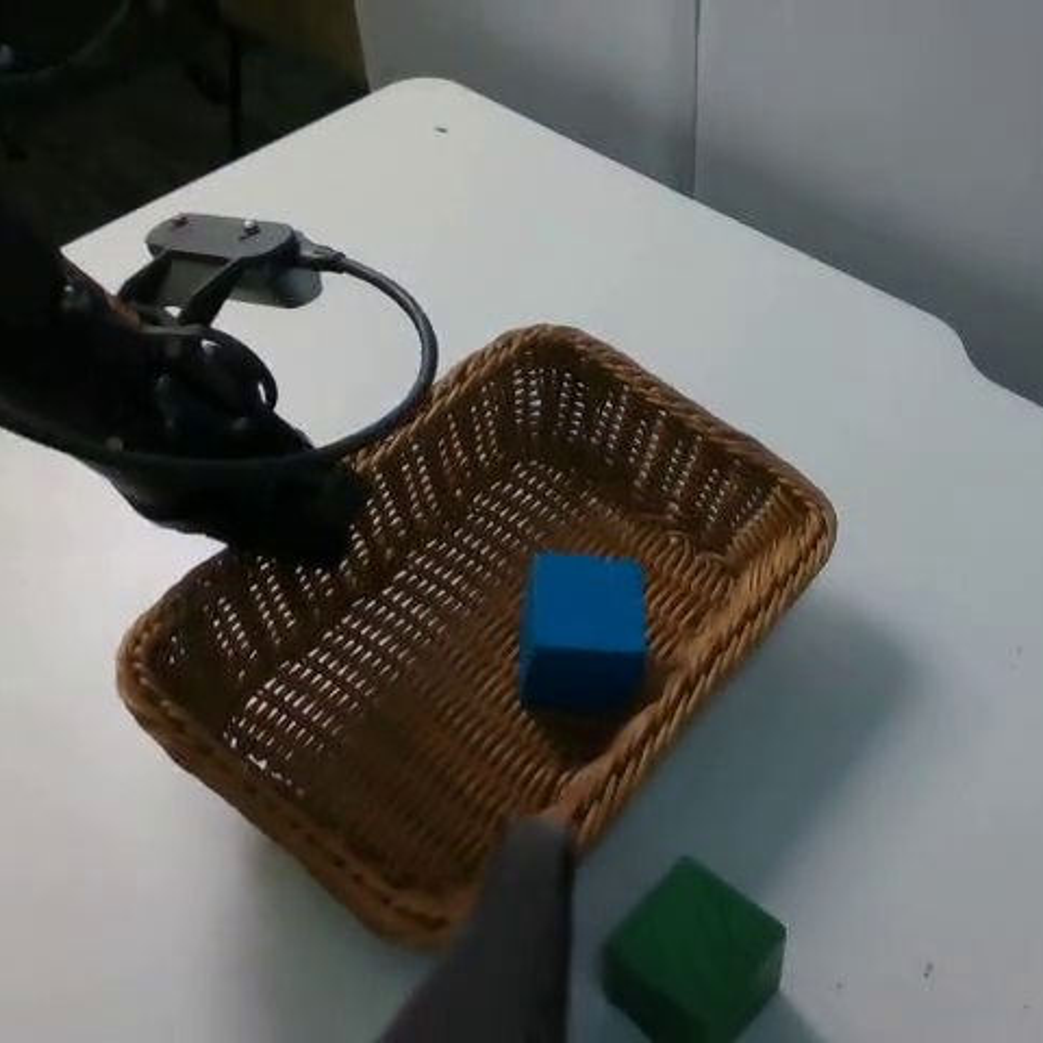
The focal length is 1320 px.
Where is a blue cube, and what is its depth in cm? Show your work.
Pixel: (585, 602)
Edges: (580, 711), (589, 557)
Apparent size = √((589 - 580)² + (711 - 557)²) = 154 px
True size ≈ 7.1 cm
Depth = focal length · true size / apparent size = 1320 · 7.1 / 154 = 60.9 cm
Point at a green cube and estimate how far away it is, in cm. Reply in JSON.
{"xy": [692, 965], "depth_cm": 48.6}
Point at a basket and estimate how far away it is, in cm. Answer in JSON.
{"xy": [344, 705], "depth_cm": 62.7}
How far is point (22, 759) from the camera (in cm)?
62.2
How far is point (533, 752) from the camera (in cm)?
60.6
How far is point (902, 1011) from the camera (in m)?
0.525
